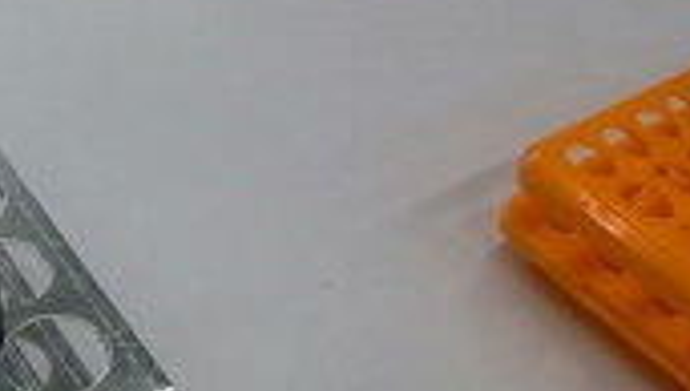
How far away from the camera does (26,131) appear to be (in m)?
0.318

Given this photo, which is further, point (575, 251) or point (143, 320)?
point (575, 251)

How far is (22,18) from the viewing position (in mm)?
374

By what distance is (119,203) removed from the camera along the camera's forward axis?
0.982 ft

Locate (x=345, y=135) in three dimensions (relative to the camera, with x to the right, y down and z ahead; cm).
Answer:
(0.0, -2.5, 35.7)

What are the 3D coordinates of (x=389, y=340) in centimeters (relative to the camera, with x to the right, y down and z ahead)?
(1.4, 4.6, 27.9)

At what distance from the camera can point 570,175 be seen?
0.927 ft

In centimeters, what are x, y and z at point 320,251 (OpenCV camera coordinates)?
(-0.8, 1.9, 30.3)

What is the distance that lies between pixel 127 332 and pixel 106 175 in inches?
5.89

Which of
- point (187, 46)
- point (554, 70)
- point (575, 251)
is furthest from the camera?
point (554, 70)

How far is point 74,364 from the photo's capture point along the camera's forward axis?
0.528ft

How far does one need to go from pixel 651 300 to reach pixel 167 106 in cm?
19.4

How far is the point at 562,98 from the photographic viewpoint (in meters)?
0.416

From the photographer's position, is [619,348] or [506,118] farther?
[506,118]

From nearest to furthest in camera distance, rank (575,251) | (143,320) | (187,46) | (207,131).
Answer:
1. (143,320)
2. (575,251)
3. (207,131)
4. (187,46)

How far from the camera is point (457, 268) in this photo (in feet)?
1.021

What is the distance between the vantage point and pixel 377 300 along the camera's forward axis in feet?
0.957

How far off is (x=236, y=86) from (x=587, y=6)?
0.236 meters

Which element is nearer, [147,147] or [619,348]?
[619,348]

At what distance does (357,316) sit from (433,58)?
0.177m

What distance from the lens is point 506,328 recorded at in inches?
11.55

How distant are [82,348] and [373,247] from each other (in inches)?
6.22
